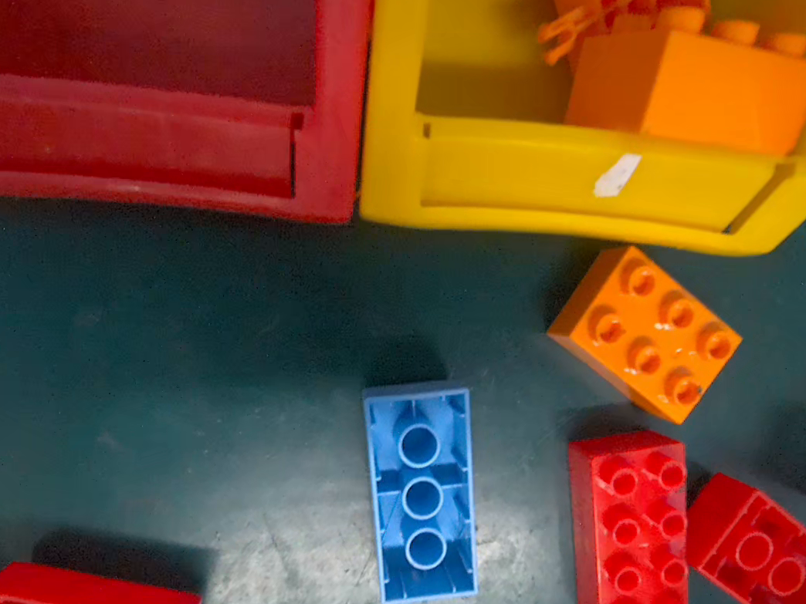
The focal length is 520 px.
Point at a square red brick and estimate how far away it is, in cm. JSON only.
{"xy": [767, 555], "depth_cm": 17.9}
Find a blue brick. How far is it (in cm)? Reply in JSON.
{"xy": [421, 496], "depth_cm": 17.2}
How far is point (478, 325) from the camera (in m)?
0.180
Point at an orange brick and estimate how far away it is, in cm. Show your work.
Location: (643, 330)
Edges: (581, 282), (710, 385)
Size in pixels = √((710 − 581)² + (385 − 282)²) = 165 px
Actual size ≈ 5.3 cm
Distance = focal length × actual size / size in pixels = 520 × 5.3 / 165 = 16.7 cm
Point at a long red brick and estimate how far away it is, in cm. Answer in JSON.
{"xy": [631, 534], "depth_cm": 17.4}
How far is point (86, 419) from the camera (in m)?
0.176
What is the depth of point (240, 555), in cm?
18.8
